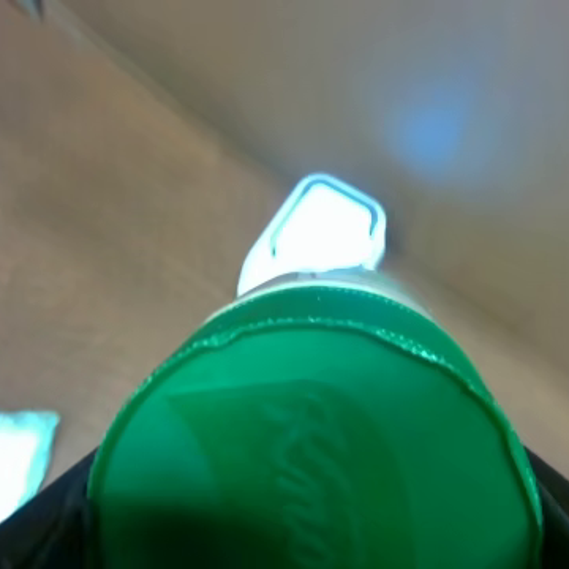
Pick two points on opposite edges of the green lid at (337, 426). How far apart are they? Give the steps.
Actual size ~ 5.5 cm
Edge pixels: (113, 425), (510, 427)
Size in pixels = sqrt((510 - 113)**2 + (427 - 425)**2) = 397 px
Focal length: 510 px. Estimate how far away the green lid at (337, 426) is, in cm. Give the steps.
Depth = focal length * actual size / size in pixels = 510 * 5.5 / 397 = 7.1 cm
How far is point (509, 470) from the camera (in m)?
0.071
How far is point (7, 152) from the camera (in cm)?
54.0
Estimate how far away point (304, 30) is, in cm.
42.4
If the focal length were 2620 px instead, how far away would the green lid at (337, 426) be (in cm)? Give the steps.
Depth = focal length * actual size / size in pixels = 2620 * 5.5 / 397 = 36.3 cm
